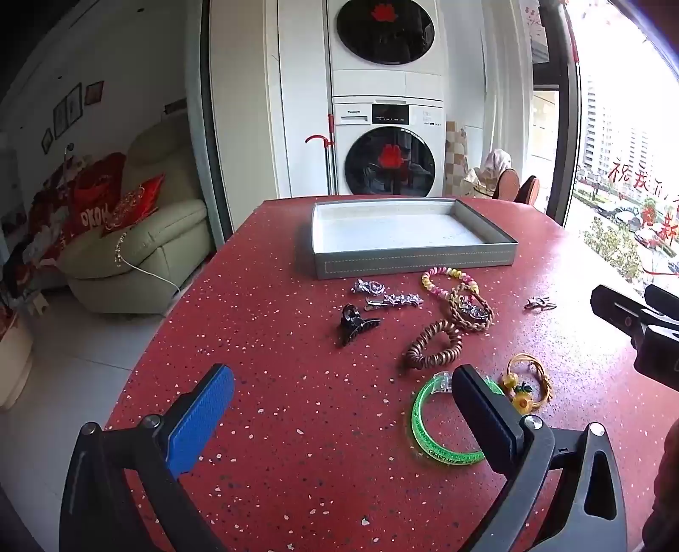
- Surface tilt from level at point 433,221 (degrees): 0°
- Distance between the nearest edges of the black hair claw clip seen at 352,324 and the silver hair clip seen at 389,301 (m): 0.024 m
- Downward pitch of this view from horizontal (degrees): 33°
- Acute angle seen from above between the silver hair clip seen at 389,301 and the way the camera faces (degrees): 84°
